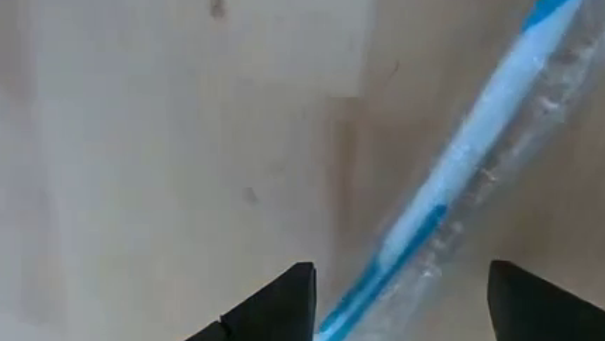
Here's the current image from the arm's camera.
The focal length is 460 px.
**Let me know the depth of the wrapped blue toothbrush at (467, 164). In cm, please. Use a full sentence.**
Along the camera's viewing axis, the wrapped blue toothbrush at (467, 164) is 9.8 centimetres out.

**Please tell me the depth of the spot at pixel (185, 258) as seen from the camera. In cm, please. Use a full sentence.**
The camera sees the spot at pixel (185, 258) at a depth of 13.7 centimetres.

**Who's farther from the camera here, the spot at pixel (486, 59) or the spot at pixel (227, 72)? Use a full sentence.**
Of the spot at pixel (486, 59) and the spot at pixel (227, 72), the more distant from the viewpoint is the spot at pixel (227, 72).

